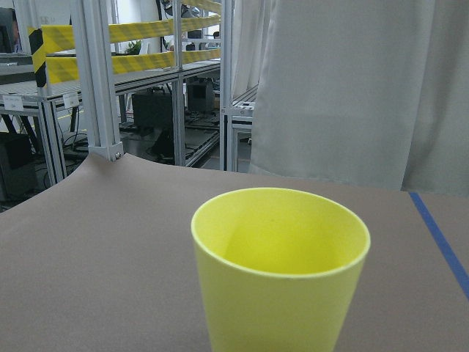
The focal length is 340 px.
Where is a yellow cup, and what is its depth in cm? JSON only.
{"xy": [281, 252], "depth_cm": 19.7}
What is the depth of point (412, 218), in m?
0.352
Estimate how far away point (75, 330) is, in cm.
21.3
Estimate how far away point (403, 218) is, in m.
0.352
